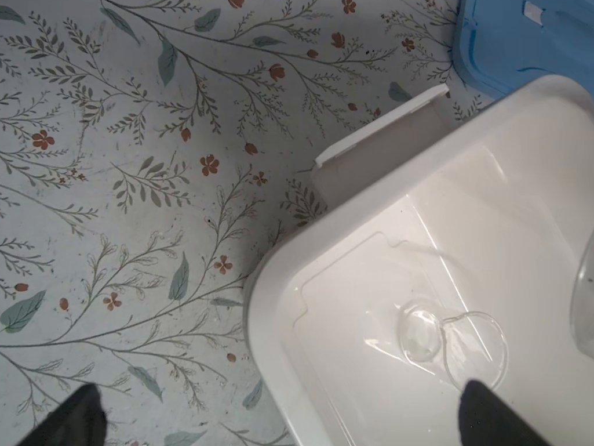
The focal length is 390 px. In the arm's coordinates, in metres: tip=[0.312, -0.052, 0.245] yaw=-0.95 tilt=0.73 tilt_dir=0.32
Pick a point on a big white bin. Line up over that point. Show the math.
Big white bin: pixel (497, 200)
Going straight down, the gripper lands at: (200, 317)
Gap right in the picture ≈ 0.219 m
Gap up in the picture ≈ 0.083 m
Picture right, in the arm's axes = (cos(yaw), sin(yaw)) = (cos(-0.95), sin(-0.95)) = (0.582, -0.813)
Picture up, in the arm's axes = (-sin(yaw), cos(yaw)) = (0.813, 0.582)
Move = gap right × picture right + gap up × picture up = 0.219 × (0.582, -0.813) + 0.083 × (0.813, 0.582) = (0.195, -0.130) m
Target = tip + move = (0.312, -0.052) + (0.195, -0.130) = (0.507, -0.182) m
Distance to move = √(0.195² + (-0.130)²) = 0.234 m
Lined up before the move (within 0.02 m)? 0.234 ≥ 0.02, so no
